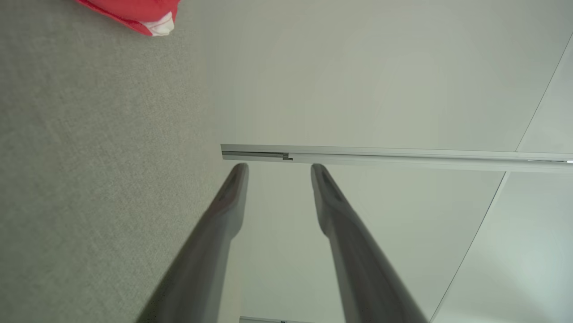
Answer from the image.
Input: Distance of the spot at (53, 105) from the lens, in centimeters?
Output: About 11.9 centimeters.
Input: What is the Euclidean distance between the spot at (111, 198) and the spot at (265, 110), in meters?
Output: About 0.560 meters.
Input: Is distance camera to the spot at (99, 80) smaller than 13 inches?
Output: Yes.
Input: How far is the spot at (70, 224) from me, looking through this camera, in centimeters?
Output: About 13.1 centimeters.
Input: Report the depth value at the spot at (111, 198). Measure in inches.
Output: About 6.4 inches.
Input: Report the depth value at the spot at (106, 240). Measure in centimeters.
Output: About 15.9 centimeters.
